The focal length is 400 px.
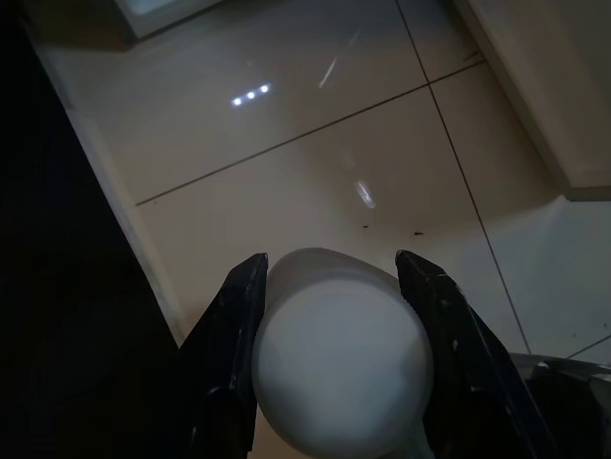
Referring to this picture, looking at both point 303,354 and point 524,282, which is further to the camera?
point 524,282

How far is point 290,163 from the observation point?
68.3 cm

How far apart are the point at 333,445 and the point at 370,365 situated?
16 mm

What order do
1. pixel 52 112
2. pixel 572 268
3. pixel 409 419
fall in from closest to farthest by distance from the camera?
pixel 409 419 < pixel 52 112 < pixel 572 268

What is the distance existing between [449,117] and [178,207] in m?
0.51

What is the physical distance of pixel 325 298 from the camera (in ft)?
0.25

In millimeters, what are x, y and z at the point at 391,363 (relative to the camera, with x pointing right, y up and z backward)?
(16, -25, -74)

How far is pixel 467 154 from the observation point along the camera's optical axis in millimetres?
736

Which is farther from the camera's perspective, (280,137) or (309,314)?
(280,137)

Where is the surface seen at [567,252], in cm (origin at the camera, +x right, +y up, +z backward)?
(51.5, -4.4, -77.3)

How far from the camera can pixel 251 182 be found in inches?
26.41

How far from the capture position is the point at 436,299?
0.08 metres

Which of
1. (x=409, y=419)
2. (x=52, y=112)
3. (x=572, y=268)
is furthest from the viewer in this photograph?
(x=572, y=268)

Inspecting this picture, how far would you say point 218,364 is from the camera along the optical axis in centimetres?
6.7

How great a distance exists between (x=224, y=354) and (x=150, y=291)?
0.63 meters

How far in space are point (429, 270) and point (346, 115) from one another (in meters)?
0.65

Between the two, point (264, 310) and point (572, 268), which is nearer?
point (264, 310)

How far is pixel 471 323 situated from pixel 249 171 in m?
0.62

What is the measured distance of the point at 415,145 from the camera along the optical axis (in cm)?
71.9

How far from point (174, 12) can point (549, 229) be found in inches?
30.45

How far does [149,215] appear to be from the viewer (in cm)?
64.5

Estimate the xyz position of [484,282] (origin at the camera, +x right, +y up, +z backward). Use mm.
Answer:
(336, -99, -744)

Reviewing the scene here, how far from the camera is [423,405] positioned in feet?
0.24
